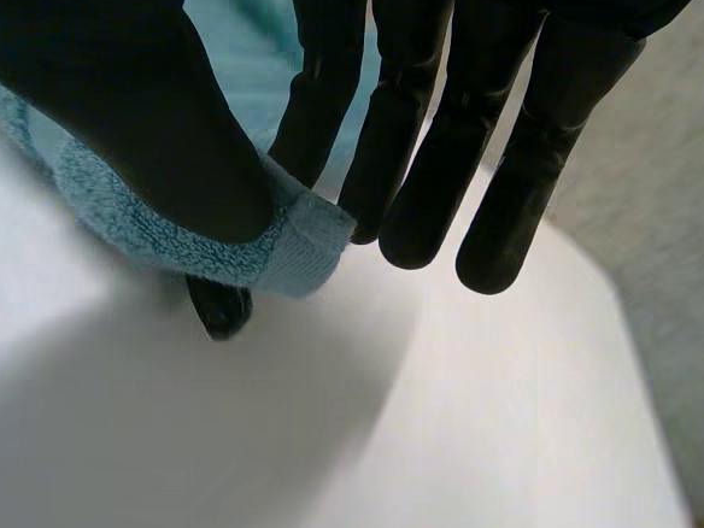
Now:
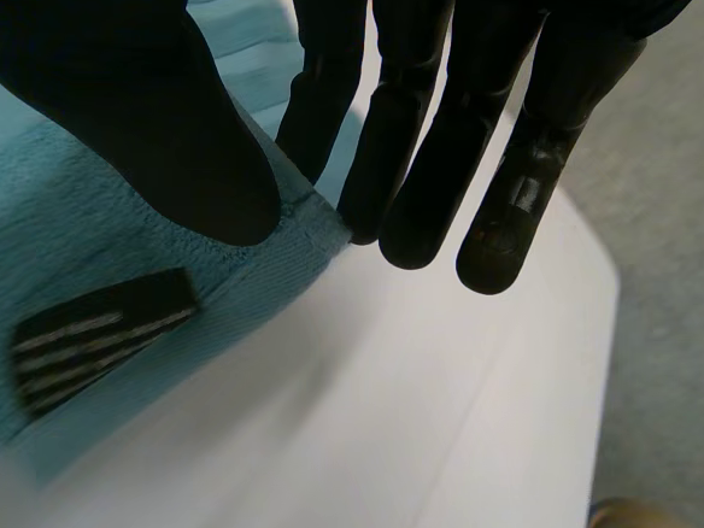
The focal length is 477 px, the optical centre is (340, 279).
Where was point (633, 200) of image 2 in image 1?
[603, 201]
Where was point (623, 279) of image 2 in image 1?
[615, 282]
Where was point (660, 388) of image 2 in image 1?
[683, 389]
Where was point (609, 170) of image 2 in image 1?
[571, 177]
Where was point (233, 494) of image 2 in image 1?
out of view
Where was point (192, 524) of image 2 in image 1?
out of view
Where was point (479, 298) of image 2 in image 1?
[496, 318]
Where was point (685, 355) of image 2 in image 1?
[699, 347]
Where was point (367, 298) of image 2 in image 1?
[381, 333]
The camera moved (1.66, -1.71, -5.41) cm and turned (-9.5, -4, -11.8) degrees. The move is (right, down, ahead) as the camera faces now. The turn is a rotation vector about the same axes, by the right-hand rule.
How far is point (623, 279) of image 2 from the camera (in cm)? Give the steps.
In image 1: (615, 282)
Lens distortion: small
Corrected for the turn = (615, 282) rotated by (9.5, 4, 11.8) degrees = (663, 264)
Parallax in x = 663 − 623 = 40 px
Pixels from centre = 663 − 340 = 323 px
Depth = (focal length × move right − pixels from centre × move ahead) ÷ parallax = (477 × 1.66 − 323 × (-5.41)) ÷ 40 = (791.82 − (-1747.43)) ÷ 40 = 2539.25 ÷ 40 = 63.5 cm
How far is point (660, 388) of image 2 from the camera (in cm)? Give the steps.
In image 1: (683, 389)
Lens distortion: small
Corrected for the turn = (683, 389) rotated by (9.5, 4, 11.8) degrees = (699, 384)
Parallax in x = 699 − 660 = 39 px
Pixels from centre = 699 − 340 = 359 px
Depth = (focal length × move right − pixels from centre × move ahead) ÷ parallax = (477 × 1.66 − 359 × (-5.41)) ÷ 39 = (791.82 − (-1942.19)) ÷ 39 = 2734.01 ÷ 39 = 70.1 cm
